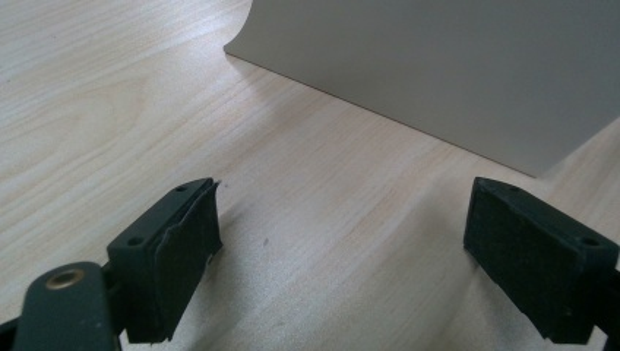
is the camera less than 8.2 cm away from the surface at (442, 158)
no

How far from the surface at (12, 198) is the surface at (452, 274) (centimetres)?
15.2 cm

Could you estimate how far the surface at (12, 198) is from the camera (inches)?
4.4 in

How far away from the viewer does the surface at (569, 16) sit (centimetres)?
6.6 cm

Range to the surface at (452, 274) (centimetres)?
9.9 cm

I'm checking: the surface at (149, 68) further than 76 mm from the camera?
yes

